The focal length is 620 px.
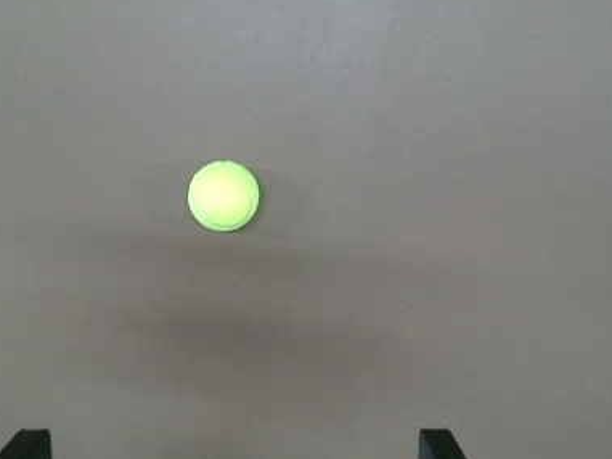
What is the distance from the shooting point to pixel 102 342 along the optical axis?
0.64 metres

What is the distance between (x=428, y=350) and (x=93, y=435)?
364 mm

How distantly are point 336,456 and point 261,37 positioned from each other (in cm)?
43.7

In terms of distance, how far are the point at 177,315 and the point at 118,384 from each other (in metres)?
0.10

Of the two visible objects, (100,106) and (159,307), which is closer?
(100,106)

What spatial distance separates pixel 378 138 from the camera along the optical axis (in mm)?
601

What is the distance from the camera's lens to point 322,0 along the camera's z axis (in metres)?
0.57

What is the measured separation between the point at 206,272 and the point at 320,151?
166 millimetres

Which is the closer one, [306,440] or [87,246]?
[87,246]

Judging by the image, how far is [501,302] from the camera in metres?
0.64

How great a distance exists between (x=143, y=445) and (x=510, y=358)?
15.50 inches

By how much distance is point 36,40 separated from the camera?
1.897ft

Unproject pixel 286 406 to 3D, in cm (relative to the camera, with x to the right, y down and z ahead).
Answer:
(-2.1, 18.5, 65.7)

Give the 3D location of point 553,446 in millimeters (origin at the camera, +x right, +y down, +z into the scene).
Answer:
(257, 227, 668)

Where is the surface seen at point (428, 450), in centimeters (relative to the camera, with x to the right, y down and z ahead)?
(2.9, 5.2, 15.0)

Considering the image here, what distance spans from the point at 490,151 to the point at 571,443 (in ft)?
1.05

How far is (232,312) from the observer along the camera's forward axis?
63.6 cm

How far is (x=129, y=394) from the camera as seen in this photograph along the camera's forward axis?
653 millimetres

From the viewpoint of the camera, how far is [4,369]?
647mm

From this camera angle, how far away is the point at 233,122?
1.959ft
